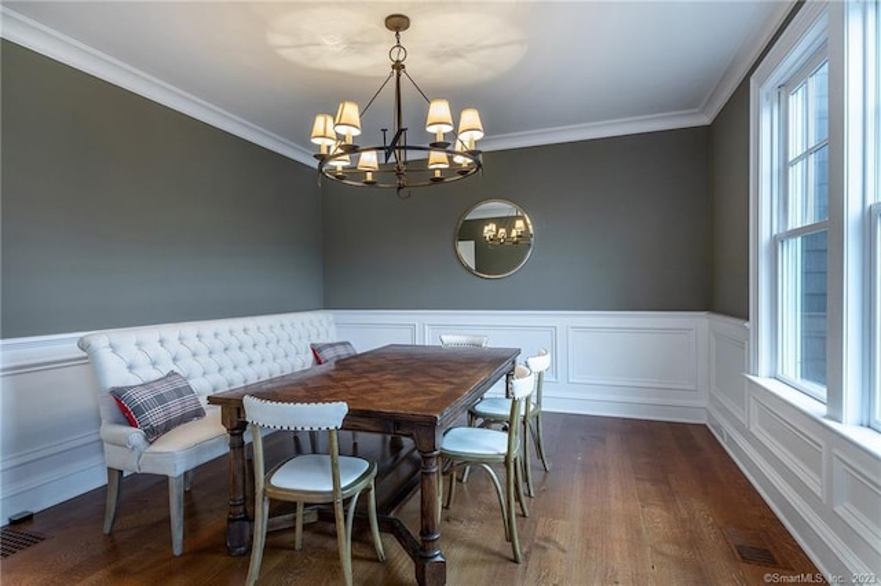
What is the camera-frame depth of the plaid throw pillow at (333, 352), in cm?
366.2
